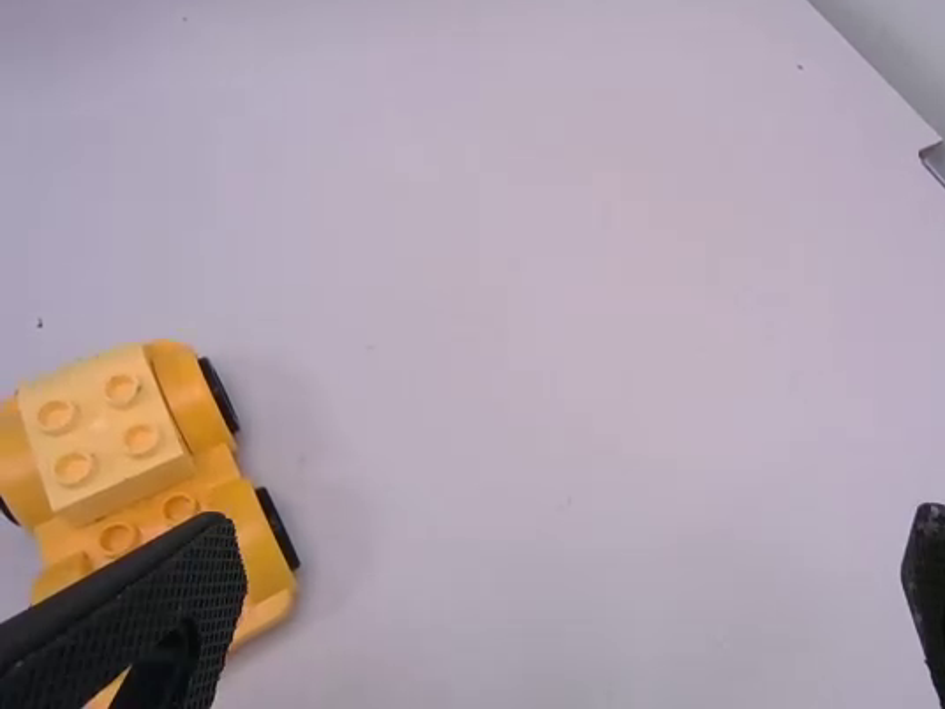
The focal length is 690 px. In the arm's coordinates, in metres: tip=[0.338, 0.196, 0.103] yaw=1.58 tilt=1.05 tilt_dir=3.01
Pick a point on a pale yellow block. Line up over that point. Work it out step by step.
Pale yellow block: pixel (101, 427)
Going straight down, the gripper lands at: (467, 654)
Gap right in the picture ≈ -0.106 m
Gap up in the picture ≈ 0.048 m
Picture right, in the arm's axes = (cos(yaw), sin(yaw)) = (cos(1.58), sin(1.58)) = (-0.009, 1.000)
Picture up, in the arm's axes = (-sin(yaw), cos(yaw)) = (-1.000, -0.009)
Move = gap right × picture right + gap up × picture up = -0.106 × (-0.009, 1.000) + 0.048 × (-1.000, -0.009) = (-0.047, -0.106) m
Goal = tip + move = (0.338, 0.196) + (-0.047, -0.106) = (0.291, 0.090) m
Distance to move = √((-0.047)² + (-0.106)²) = 0.116 m
Lined up before the move (within 0.02 m)? 0.116 ≥ 0.02, so no
